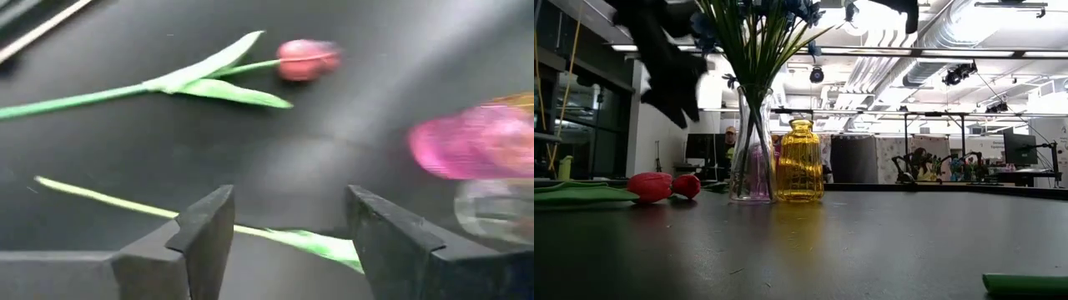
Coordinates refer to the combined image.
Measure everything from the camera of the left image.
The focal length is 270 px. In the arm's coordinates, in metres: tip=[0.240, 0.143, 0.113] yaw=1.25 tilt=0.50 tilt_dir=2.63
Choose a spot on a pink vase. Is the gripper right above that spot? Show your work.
Pink vase: at (476, 142)
Spot straight below the gripper: (266, 194)
Error right in the image ≈ 0.154 m
Error up in the image ≈ 0.038 m
Image right, in the arm's axes = (cos(yaw), sin(yaw)) = (cos(1.25), sin(1.25)) = (0.315, 0.949)
Image up, in the arm's axes = (-sin(yaw), cos(yaw)) = (-0.949, 0.315)
Move = error right × image right + error up × image up = 0.154 × (0.315, 0.949) + 0.038 × (-0.949, 0.315) = (0.012, 0.158) m
New position = tip + move = (0.240, 0.143) + (0.012, 0.158) = (0.252, 0.301) m
Length of the move = √(0.012² + 0.158²) = 0.158 m
Lined up (within 0.02 m)? 0.158 ≥ 0.02, so no
